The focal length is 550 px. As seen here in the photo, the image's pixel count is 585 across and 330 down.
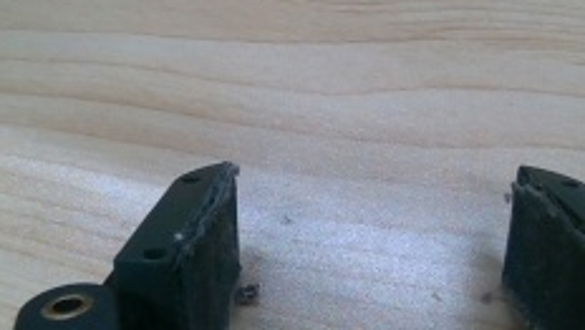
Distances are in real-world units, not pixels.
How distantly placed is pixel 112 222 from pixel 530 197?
81 millimetres

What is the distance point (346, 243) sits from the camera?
0.362 ft

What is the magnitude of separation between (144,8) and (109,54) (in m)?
0.017

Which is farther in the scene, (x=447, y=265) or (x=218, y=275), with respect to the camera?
(x=447, y=265)

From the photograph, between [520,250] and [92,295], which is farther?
[520,250]

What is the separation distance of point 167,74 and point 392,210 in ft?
0.209

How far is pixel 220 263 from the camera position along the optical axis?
3.22 inches

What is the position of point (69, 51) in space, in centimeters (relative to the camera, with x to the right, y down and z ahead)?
(-5.5, -2.8, 14.1)

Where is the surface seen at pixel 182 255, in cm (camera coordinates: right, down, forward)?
(-1.3, 1.1, 6.6)

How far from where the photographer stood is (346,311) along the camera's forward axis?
10.3 cm

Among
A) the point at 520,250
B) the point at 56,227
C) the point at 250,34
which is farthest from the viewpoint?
the point at 250,34

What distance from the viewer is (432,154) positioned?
0.395ft

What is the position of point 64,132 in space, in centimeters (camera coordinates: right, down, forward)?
(-5.1, -0.7, 12.8)

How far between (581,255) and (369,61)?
0.077 metres

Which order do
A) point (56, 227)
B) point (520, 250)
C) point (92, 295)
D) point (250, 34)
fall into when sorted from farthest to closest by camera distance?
point (250, 34), point (56, 227), point (520, 250), point (92, 295)

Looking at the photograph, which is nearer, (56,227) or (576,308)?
(576,308)

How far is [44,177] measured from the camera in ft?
0.400

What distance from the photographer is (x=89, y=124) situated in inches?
5.08

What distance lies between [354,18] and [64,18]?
75mm

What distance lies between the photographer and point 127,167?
0.122 m

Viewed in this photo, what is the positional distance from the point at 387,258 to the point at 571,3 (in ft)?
0.295

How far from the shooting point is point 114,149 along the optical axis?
0.125 meters

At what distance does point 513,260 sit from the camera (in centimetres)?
10.1
